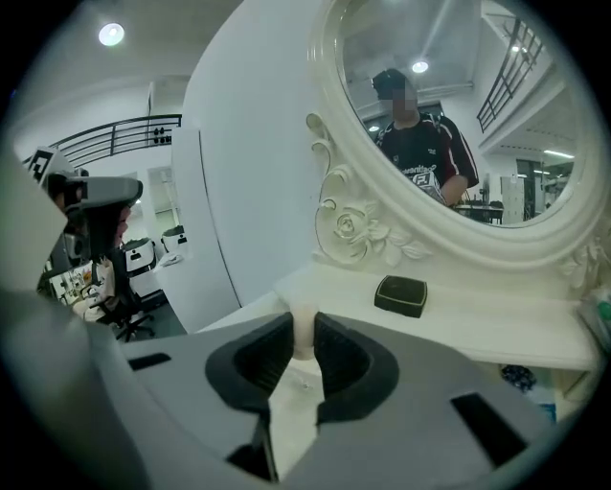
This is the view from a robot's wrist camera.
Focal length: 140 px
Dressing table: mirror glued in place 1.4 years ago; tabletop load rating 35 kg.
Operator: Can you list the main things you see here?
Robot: Gripper, mirror, dressing table, small dark box, office chairs, railing, ceiling light
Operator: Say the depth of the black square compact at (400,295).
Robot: 16.4 centimeters
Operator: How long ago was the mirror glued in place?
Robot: 1.4 years ago
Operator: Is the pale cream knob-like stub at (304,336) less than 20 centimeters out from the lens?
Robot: yes
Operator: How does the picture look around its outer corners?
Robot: Dark, with a fisheye-style vignette
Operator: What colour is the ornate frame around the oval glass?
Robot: The ornate frame is creamy white.
